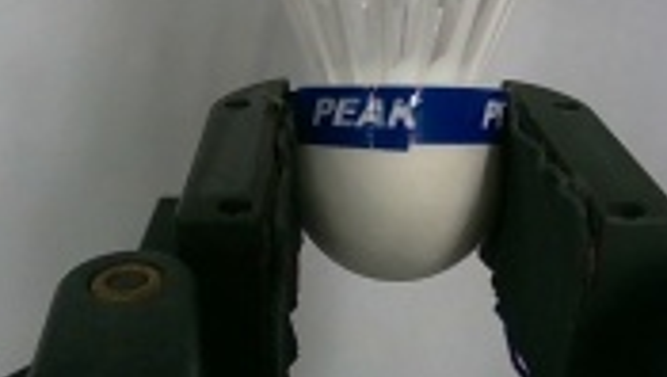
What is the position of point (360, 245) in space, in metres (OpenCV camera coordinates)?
(0.003, 0.007, 0.098)

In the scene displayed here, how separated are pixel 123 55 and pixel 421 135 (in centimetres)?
13.9

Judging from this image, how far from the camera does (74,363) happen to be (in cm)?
6.3

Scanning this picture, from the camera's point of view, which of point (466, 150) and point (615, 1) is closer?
point (466, 150)

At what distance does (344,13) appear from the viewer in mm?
89

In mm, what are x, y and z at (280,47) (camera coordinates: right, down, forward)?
(-14, -36, 210)

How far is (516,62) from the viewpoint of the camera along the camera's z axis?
20.8 cm

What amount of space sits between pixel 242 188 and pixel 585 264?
1.30 inches

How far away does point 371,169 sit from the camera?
0.307 feet

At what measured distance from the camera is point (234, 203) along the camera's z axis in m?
0.080

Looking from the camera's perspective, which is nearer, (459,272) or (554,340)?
(554,340)

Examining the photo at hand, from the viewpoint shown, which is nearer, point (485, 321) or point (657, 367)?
point (657, 367)

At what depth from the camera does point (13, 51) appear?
0.213 meters

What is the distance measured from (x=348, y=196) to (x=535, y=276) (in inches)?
0.88

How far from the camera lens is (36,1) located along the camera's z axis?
0.213 metres

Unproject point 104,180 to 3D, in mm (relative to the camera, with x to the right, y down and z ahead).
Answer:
(-59, -2, 211)

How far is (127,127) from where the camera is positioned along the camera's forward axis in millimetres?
211

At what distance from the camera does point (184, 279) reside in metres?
0.073
